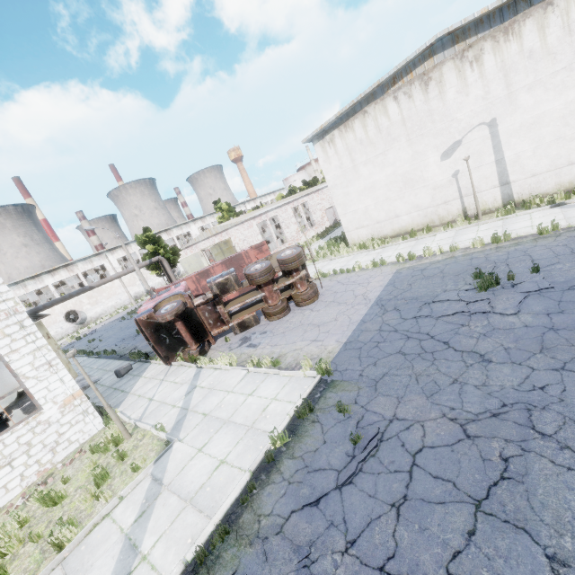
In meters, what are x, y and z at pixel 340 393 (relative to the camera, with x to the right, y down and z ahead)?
(1.33, 2.65, 7.15)

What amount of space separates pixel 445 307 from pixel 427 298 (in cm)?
105

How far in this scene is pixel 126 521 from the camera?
617 centimetres

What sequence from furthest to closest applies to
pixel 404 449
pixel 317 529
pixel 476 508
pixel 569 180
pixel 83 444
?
pixel 569 180
pixel 83 444
pixel 404 449
pixel 317 529
pixel 476 508

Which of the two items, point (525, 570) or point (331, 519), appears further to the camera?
point (331, 519)

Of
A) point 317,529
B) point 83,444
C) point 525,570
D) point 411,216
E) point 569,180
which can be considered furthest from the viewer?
point 411,216

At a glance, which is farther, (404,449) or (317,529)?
(404,449)

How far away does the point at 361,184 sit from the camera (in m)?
18.8

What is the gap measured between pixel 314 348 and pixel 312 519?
5.46 meters

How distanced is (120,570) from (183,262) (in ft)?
98.0

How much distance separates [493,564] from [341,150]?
19.4 m

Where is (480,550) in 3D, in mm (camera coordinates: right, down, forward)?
(2363, 3222, 3525)

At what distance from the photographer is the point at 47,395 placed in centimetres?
968

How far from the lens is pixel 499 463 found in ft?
14.2

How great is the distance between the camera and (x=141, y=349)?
62.6ft

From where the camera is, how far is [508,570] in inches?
129

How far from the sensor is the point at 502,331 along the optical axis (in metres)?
6.86

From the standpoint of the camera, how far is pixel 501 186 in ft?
48.7

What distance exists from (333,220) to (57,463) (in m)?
34.4

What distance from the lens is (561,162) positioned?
13.2 meters

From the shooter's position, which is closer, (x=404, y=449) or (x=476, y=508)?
(x=476, y=508)

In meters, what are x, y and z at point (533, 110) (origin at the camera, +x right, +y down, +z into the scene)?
(11.13, -8.04, 13.02)

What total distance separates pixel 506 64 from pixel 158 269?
3571 centimetres
